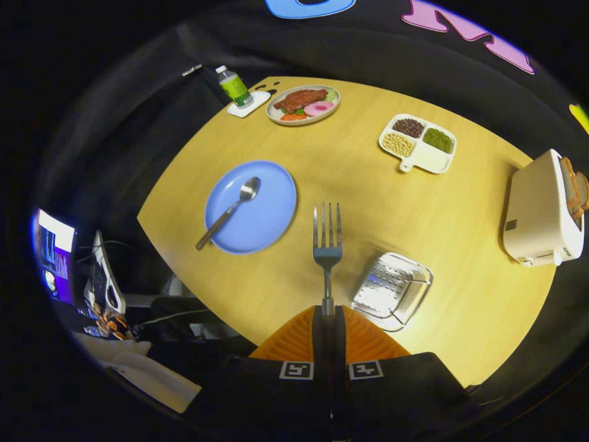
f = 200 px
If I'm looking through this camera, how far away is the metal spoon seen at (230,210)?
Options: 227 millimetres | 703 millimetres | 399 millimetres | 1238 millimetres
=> 399 millimetres
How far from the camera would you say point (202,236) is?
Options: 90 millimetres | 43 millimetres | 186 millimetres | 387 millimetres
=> 387 millimetres
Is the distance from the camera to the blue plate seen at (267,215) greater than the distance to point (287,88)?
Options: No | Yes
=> No
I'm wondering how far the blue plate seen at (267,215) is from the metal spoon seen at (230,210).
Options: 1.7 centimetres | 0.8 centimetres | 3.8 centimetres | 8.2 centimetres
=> 8.2 centimetres
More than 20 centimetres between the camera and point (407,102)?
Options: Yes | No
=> Yes
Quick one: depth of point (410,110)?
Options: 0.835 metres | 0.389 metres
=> 0.389 metres
